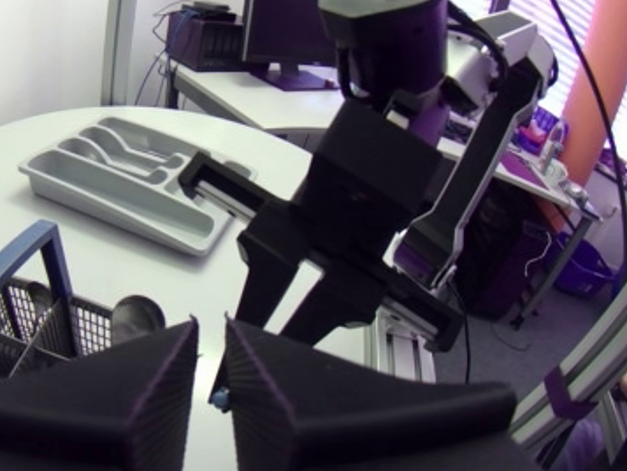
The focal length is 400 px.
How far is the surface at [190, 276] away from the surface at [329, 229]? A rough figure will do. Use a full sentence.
distance from the surface at [190, 276] to the surface at [329, 229] is roughly 41 cm
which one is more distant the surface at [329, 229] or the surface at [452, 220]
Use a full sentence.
From the camera's viewpoint, the farther of the surface at [329, 229] and the surface at [452, 220] is the surface at [452, 220].
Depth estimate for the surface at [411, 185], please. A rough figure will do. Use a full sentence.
The distance between the lens and the surface at [411, 185] is 14 cm.
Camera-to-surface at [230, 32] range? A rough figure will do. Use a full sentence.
The surface at [230, 32] appears at a camera distance of 134 cm.
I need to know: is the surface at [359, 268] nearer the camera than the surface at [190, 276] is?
Yes.
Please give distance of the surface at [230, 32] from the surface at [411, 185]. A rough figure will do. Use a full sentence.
The real-world distance between the surface at [230, 32] and the surface at [411, 185] is approximately 145 cm.
